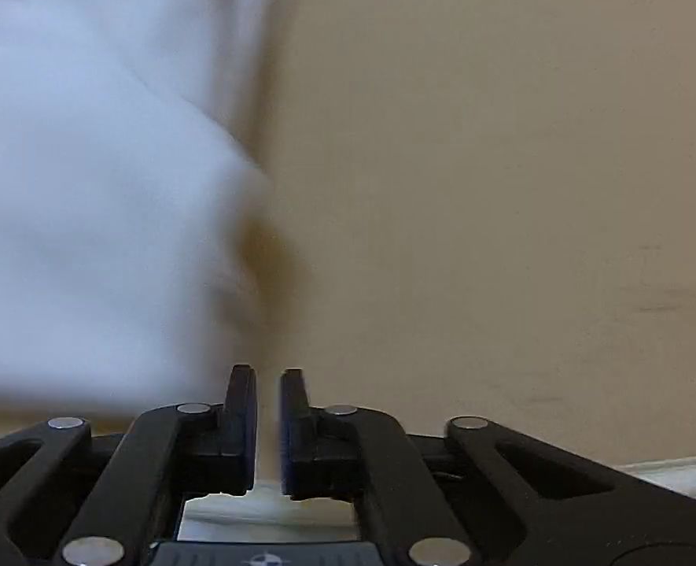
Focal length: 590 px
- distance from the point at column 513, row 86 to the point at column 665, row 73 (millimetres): 68
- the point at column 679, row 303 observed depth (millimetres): 179
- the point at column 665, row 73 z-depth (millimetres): 213
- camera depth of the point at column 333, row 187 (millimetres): 230
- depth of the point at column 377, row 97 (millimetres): 243
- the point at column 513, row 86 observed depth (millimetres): 229
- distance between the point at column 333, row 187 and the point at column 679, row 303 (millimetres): 137
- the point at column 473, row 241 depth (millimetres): 206
